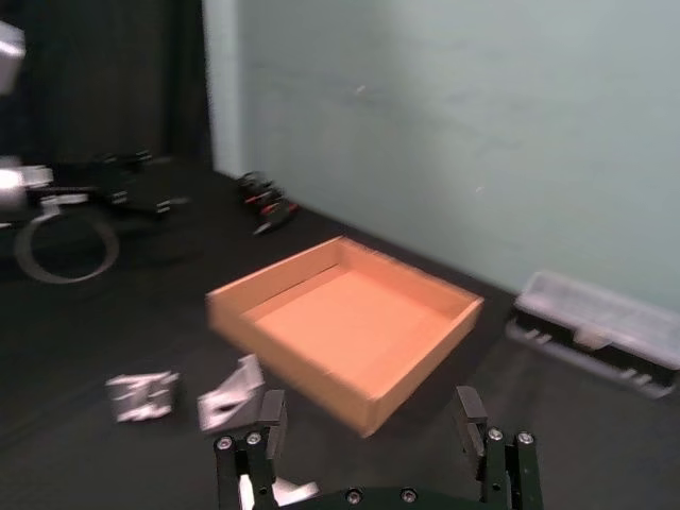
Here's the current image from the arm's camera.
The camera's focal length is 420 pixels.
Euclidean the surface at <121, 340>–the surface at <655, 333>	0.519 m
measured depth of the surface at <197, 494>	0.271 m
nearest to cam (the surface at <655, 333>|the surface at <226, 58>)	the surface at <655, 333>
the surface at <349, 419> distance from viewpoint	0.331 m
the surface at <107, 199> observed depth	0.420 m
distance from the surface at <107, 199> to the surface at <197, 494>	0.295 m
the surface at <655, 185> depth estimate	0.635 m
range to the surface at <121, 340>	0.391 m
